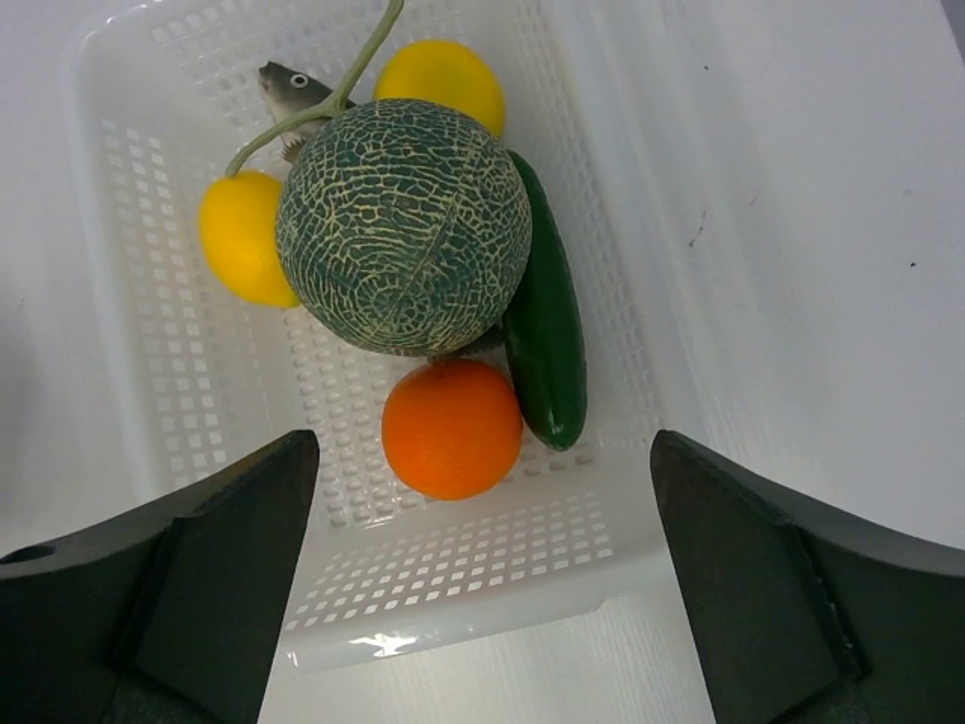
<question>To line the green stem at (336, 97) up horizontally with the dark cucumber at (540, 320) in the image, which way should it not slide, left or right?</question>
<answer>Left.</answer>
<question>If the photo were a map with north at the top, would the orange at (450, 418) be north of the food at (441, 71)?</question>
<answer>No.</answer>
